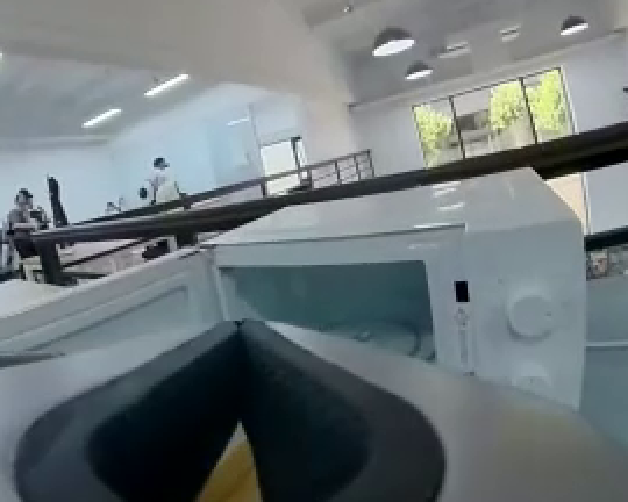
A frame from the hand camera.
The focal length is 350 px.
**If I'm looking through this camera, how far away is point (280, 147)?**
Around 515.0 cm.

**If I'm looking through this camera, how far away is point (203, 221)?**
Around 104.8 cm.

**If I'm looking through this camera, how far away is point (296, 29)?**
Around 453.5 cm.

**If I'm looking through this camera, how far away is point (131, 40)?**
Around 215.9 cm.

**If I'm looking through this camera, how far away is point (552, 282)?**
Around 29.3 cm.

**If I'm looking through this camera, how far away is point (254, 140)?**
Around 506.8 cm.

